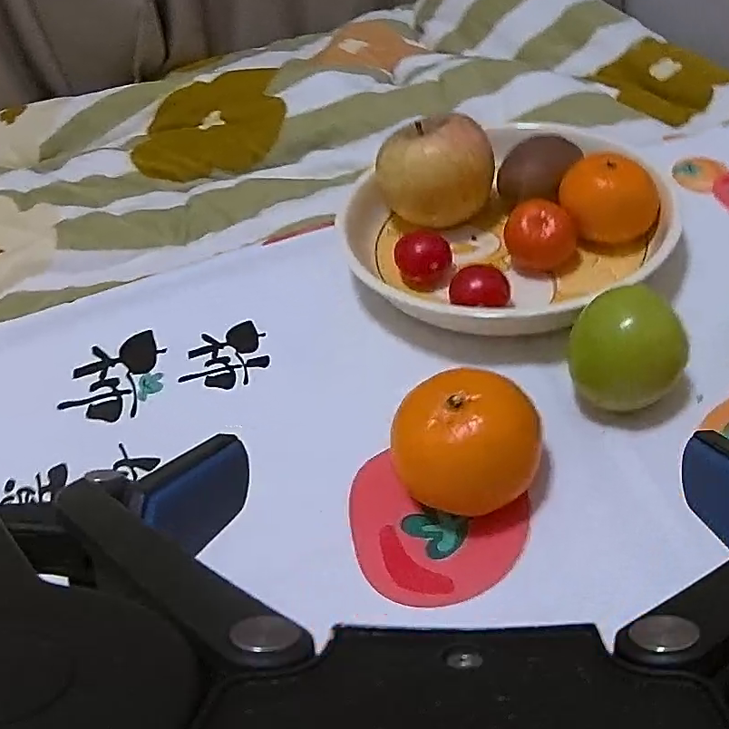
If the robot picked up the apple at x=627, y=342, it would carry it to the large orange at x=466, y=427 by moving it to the left in the frame.
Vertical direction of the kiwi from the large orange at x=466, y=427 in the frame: up
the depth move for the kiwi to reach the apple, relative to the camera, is closer
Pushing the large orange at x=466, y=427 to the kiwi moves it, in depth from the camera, farther
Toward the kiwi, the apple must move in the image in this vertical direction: up.
